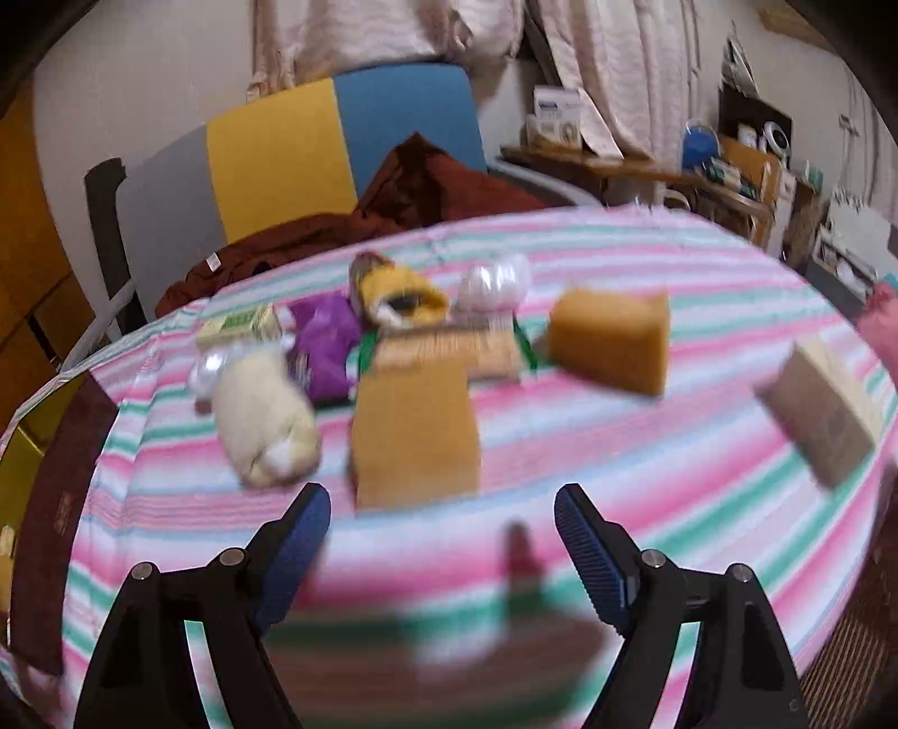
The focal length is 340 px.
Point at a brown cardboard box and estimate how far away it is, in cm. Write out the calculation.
Pixel: (416, 441)
Edge pixels: (351, 441), (476, 428)
Size in the image = sqrt((476 - 351)**2 + (441 - 428)**2) = 126 px
Real size ~ 5.3 cm
Distance = focal length * real size / size in the image = 340 * 5.3 / 126 = 14.3 cm
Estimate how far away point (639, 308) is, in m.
0.170
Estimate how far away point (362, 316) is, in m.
0.243
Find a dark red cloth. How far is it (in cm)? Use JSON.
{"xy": [419, 188], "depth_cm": 68.1}
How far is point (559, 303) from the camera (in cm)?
19.7
